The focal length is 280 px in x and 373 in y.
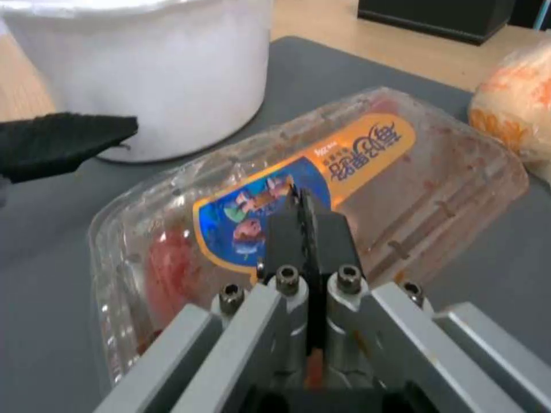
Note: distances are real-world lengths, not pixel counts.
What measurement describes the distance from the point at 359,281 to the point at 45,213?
0.665 ft

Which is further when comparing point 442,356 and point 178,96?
point 178,96

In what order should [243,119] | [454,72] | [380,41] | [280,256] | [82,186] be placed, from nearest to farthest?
[280,256] < [82,186] < [243,119] < [454,72] < [380,41]

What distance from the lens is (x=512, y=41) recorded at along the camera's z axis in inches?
15.21

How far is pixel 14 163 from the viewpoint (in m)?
0.131

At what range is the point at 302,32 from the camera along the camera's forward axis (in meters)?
0.441

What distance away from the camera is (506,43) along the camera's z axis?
383 mm

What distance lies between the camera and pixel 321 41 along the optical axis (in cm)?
40.8

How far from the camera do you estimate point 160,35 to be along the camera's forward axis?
165 mm

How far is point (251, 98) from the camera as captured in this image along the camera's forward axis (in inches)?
9.37

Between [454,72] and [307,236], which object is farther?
[454,72]

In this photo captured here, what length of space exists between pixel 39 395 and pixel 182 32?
0.506 ft

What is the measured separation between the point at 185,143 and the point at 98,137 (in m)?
0.068

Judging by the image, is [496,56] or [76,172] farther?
[496,56]

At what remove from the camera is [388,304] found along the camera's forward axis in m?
0.075

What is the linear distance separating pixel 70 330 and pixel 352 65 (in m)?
0.329

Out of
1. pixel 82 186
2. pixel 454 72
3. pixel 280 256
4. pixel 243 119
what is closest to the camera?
pixel 280 256

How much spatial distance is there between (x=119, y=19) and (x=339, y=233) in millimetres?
147

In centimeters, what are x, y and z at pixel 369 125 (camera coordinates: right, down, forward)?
(5.6, -3.5, 16.7)

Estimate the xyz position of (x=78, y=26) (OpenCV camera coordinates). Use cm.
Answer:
(-10.9, -7.3, 15.2)

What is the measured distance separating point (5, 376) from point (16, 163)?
0.236 feet

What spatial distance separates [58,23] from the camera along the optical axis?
0.151m

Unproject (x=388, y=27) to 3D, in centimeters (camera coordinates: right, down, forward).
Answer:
(17.7, -21.0, 44.2)
